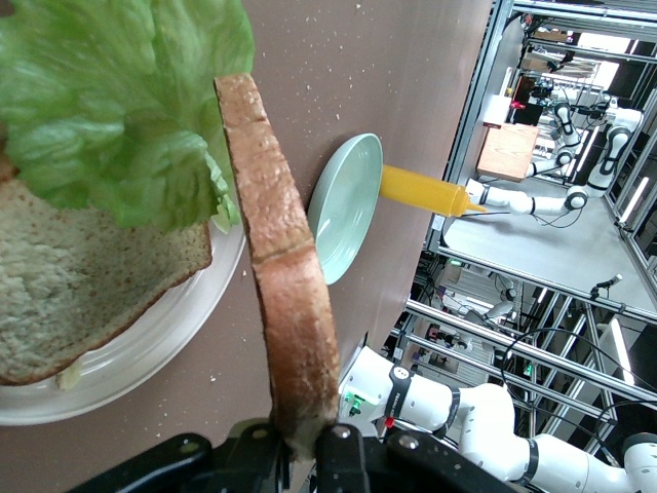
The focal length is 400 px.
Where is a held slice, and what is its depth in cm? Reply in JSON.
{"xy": [282, 276], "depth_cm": 9.8}
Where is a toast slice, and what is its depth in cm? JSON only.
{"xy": [82, 299], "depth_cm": 19.1}
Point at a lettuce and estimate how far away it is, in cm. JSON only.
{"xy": [113, 104], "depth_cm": 14.2}
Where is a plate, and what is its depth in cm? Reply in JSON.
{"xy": [144, 349], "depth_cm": 25.2}
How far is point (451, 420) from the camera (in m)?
0.918
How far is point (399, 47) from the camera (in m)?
0.546
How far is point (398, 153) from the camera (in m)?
0.729
